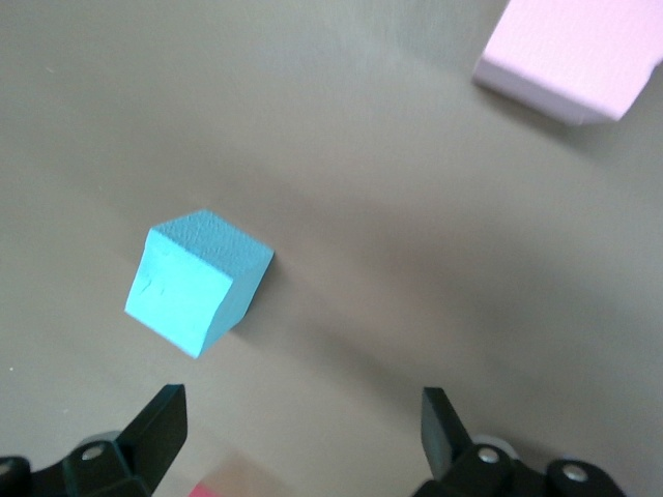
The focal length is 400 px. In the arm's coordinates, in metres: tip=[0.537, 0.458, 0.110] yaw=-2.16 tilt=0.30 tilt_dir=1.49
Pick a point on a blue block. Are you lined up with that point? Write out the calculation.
Blue block: pixel (201, 269)
Spot straight below the gripper: (361, 294)
Offset right in the picture ≈ -0.084 m
Offset up in the picture ≈ 0.030 m
Picture right, in the arm's axes = (cos(yaw), sin(yaw)) = (cos(-2.16), sin(-2.16)) = (-0.556, -0.831)
Picture up, in the arm's axes = (-sin(yaw), cos(yaw)) = (0.831, -0.556)
Move = offset right × picture right + offset up × picture up = -0.084 × (-0.556, -0.831) + 0.030 × (0.831, -0.556) = (0.072, 0.053) m
Target = tip + move = (0.537, 0.458) + (0.072, 0.053) = (0.609, 0.511) m
Length of the move = √(0.072² + 0.053²) = 0.089 m
Lined up (within 0.02 m)? 0.089 ≥ 0.02, so no
